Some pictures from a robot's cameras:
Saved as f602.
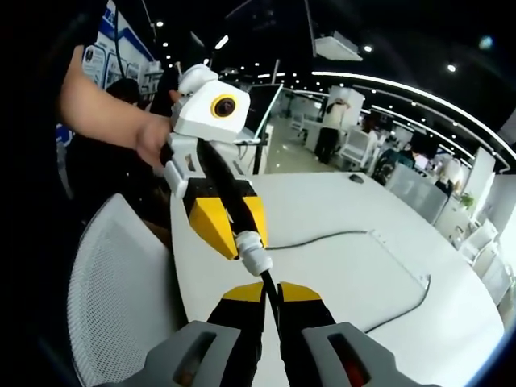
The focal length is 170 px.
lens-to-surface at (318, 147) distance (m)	3.59
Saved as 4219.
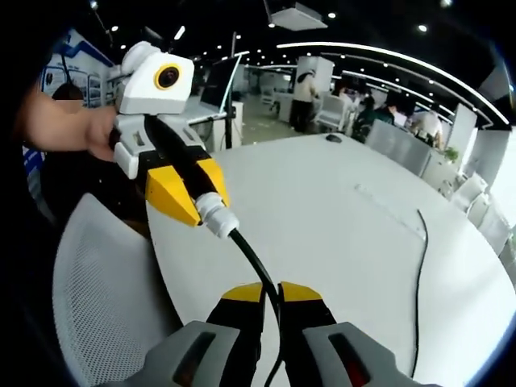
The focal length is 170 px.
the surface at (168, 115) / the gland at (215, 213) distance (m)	0.14
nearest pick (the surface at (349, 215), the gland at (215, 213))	gland at (215, 213)
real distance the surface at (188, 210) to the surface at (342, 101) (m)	2.98
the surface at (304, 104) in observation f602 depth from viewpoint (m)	4.61
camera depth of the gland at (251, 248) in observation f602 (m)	0.12
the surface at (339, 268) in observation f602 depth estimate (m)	0.36
